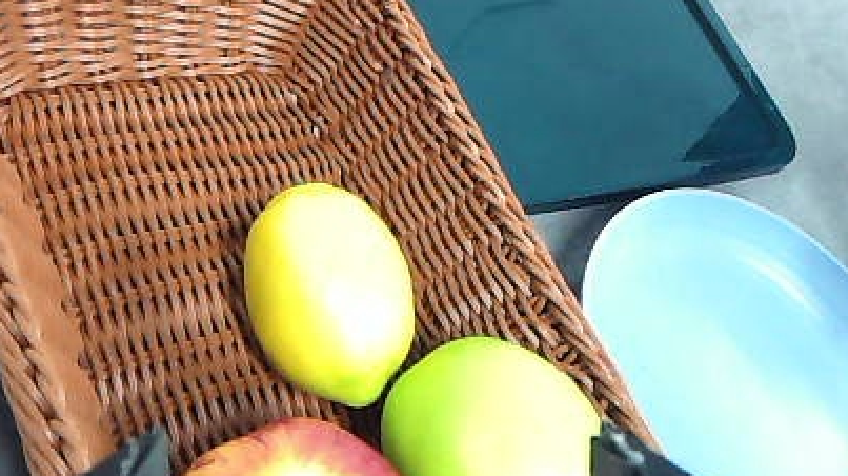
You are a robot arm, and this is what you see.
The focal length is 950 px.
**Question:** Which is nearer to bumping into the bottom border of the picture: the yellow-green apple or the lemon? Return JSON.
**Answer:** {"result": "the yellow-green apple"}

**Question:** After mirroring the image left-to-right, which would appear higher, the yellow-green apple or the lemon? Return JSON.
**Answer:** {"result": "the lemon"}

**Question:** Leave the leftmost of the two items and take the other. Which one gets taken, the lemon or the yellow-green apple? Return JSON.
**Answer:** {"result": "the yellow-green apple"}

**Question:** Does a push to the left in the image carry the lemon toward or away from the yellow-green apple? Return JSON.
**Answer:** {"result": "away from"}

